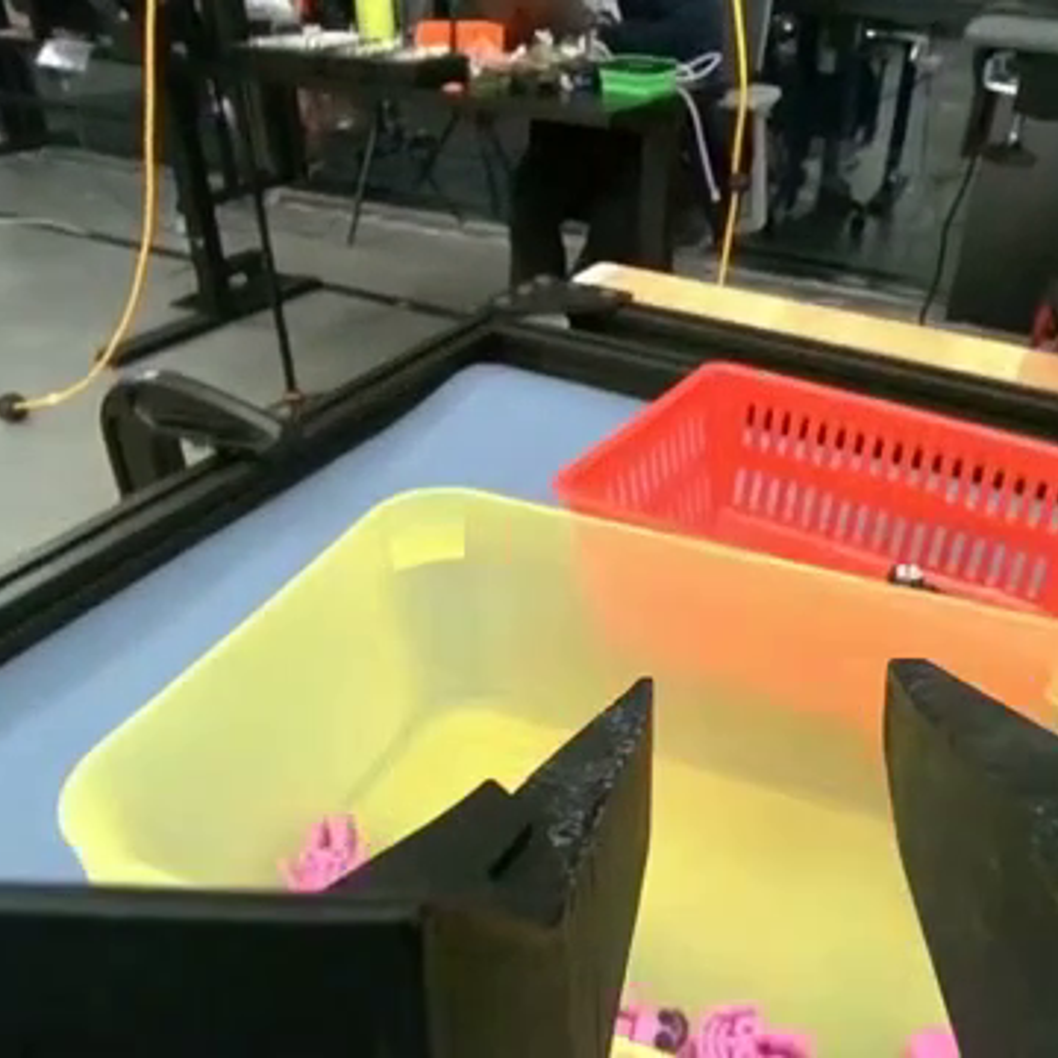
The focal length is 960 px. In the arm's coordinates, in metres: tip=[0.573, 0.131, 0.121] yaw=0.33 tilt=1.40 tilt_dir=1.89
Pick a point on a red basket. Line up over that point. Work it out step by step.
Red basket: pixel (844, 483)
Where the gripper would land: below the image
Gap right in the image ≈ 0.062 m
Gap up in the image ≈ 0.224 m
Image right, in the arm's axes = (cos(yaw), sin(yaw)) = (cos(0.33), sin(0.33)) = (0.946, 0.324)
Image up, in the arm's axes = (-sin(yaw), cos(yaw)) = (-0.324, 0.946)
Move = gap right × image right + gap up × image up = 0.062 × (0.946, 0.324) + 0.224 × (-0.324, 0.946) = (-0.014, 0.232) m
New position = tip + move = (0.573, 0.131) + (-0.014, 0.232) = (0.559, 0.363) m
Distance to move = √((-0.014)² + 0.232²) = 0.232 m
Lined up already (within 0.02 m)? 0.232 ≥ 0.02, so no
